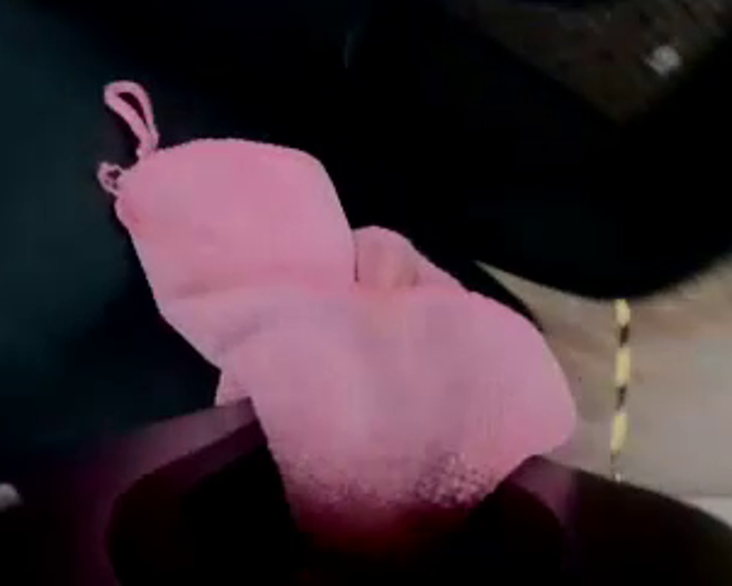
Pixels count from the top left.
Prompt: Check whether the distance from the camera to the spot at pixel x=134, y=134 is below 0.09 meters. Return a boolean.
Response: False

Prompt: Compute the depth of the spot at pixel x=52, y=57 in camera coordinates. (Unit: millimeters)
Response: 116 millimeters

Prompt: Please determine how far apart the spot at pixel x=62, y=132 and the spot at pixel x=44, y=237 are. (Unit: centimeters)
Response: 4.8 centimeters

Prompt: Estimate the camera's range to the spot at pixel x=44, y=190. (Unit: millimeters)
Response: 106 millimeters

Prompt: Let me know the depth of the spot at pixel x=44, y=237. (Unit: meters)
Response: 0.103 meters

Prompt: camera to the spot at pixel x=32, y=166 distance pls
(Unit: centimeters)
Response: 10.5 centimeters

